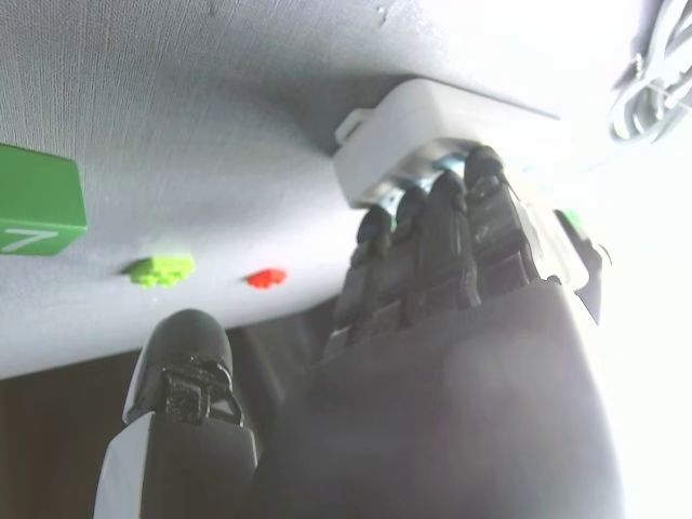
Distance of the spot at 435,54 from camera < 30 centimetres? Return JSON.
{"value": true}
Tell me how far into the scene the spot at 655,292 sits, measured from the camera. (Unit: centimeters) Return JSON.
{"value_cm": 50.7}
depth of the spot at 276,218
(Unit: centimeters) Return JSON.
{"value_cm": 24.3}
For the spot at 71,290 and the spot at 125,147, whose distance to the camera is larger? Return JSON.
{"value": "spot at 71,290"}
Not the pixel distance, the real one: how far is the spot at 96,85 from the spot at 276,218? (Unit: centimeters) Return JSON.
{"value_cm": 14.4}
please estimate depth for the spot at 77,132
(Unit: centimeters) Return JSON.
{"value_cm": 11.5}
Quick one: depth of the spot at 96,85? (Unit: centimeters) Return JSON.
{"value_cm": 10.1}
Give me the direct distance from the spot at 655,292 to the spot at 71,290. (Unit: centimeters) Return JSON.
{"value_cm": 68.4}
